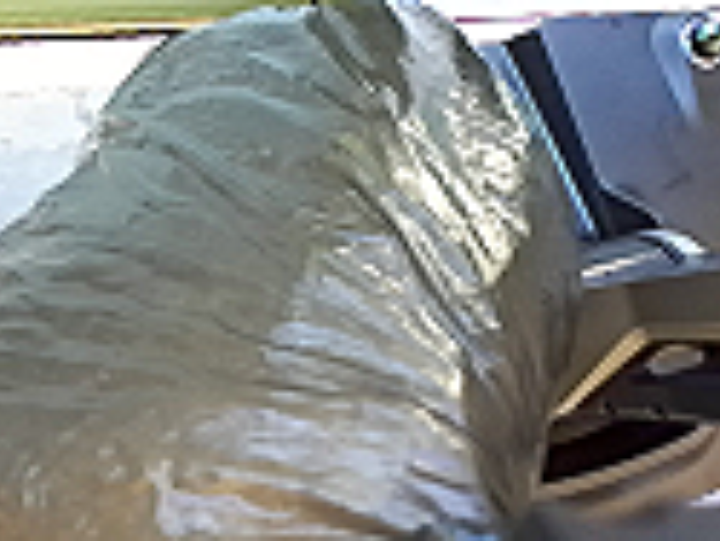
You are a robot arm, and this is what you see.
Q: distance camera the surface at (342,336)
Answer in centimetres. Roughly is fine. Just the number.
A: 12
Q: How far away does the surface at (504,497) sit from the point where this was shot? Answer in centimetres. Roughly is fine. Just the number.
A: 12
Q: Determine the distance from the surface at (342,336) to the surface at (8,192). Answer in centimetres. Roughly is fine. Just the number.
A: 71
